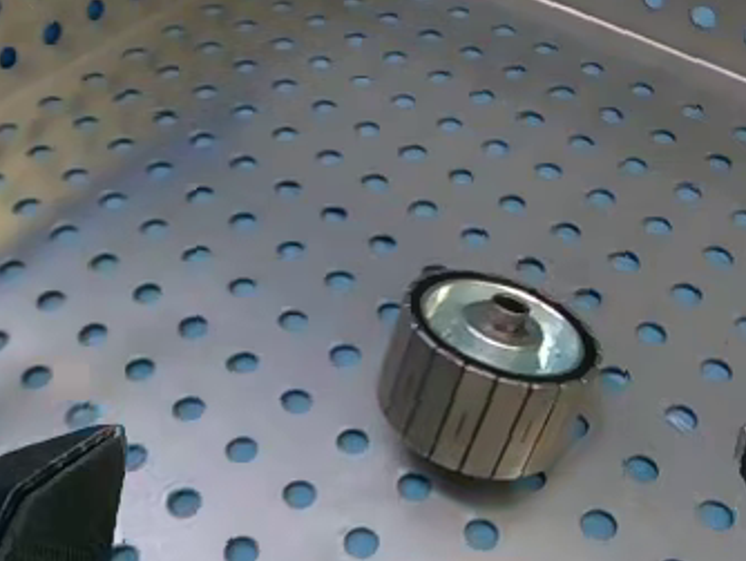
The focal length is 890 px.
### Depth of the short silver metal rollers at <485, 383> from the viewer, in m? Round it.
0.15 metres

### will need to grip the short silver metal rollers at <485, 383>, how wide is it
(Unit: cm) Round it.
4 centimetres

